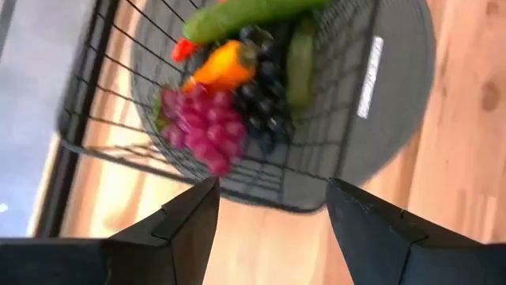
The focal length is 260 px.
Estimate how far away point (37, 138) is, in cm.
124.9
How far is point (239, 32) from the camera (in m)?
0.27
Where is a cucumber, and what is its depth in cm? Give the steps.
Position in the image: (301, 48)
Edge pixels: (298, 118), (302, 19)
Size in pixels = sqrt((302 - 298)^2 + (118 - 19)^2) = 99 px
Real size ≈ 10.8 cm
Depth = focal length * real size / size in pixels = 260 * 10.8 / 99 = 28.4 cm
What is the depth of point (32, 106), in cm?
127.2
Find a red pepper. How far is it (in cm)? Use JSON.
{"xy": [185, 48], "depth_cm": 29.9}
